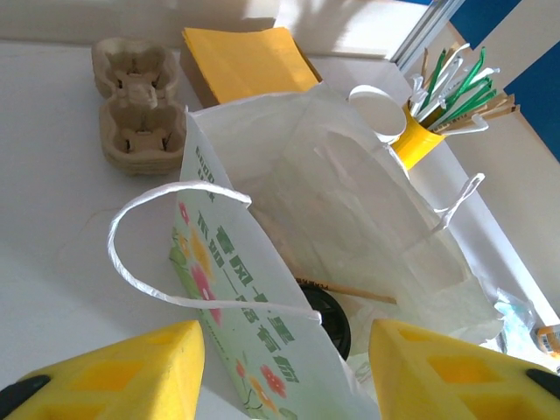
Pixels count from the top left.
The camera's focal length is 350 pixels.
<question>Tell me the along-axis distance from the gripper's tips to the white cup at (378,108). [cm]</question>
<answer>about 40.0 cm</answer>
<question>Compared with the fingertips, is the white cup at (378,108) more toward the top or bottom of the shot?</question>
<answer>top</answer>
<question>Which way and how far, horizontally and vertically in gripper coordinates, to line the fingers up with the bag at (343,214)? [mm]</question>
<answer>54 mm to the right / 68 mm down</answer>
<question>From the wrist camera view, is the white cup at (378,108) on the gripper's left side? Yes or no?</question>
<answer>no</answer>
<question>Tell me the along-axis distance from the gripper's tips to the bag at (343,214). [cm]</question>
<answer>about 21.2 cm</answer>
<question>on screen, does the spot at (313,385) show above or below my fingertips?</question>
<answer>below</answer>
